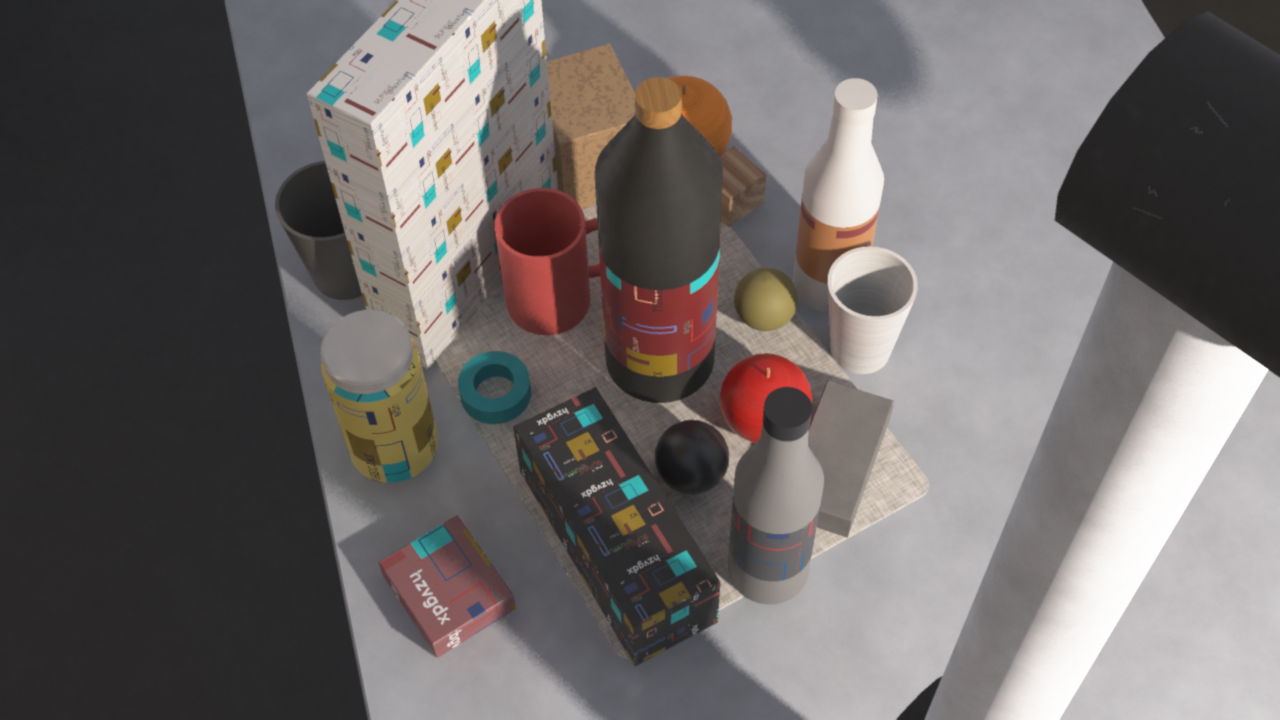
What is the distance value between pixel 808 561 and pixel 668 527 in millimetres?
105

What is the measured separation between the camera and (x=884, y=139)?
1.42 m

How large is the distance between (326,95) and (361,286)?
220mm

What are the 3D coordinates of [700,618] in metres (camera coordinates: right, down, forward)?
(0.043, 0.184, 1.151)

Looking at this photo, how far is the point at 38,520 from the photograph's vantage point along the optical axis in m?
1.92

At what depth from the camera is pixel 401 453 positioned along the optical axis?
3.959 feet

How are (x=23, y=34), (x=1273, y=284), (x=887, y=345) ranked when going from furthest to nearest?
(x=23, y=34) → (x=887, y=345) → (x=1273, y=284)

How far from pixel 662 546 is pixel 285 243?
0.46 m

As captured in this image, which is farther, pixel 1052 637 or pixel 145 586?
pixel 145 586

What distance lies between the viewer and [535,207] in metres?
1.28

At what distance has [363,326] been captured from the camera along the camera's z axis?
3.771 ft

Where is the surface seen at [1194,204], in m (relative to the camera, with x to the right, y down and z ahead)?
(0.161, -0.045, 0.469)

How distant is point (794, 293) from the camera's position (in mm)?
1286

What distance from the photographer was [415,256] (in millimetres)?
1186

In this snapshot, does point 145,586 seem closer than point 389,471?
No

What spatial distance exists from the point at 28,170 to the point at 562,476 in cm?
135.1

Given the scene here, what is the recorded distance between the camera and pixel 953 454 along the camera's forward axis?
4.108 feet
